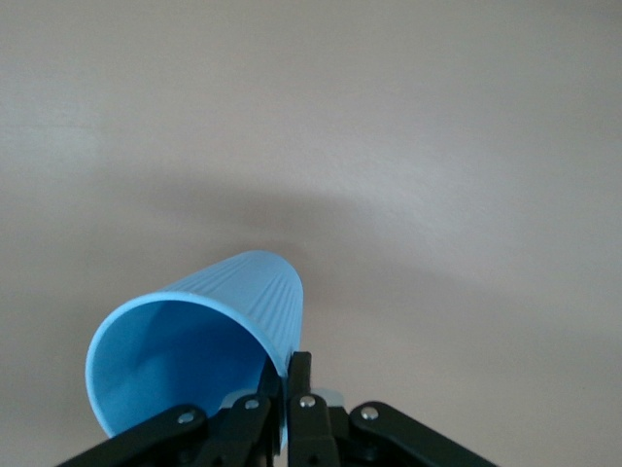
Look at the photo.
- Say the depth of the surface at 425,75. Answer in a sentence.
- In this image, the depth of the surface at 425,75 is roughly 33.5 centimeters.
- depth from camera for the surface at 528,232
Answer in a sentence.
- The surface at 528,232 lies at roughly 34.4 centimeters from the camera.
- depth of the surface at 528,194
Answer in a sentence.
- In camera coordinates, the surface at 528,194 has a depth of 34.1 centimeters.
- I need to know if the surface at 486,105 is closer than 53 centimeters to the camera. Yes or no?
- yes
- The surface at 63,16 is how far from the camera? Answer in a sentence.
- From the look of it, the surface at 63,16 is 34.9 centimeters from the camera.
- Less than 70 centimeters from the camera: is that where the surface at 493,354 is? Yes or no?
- yes
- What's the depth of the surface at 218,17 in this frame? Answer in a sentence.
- The camera is separated from the surface at 218,17 by 34.1 centimeters.
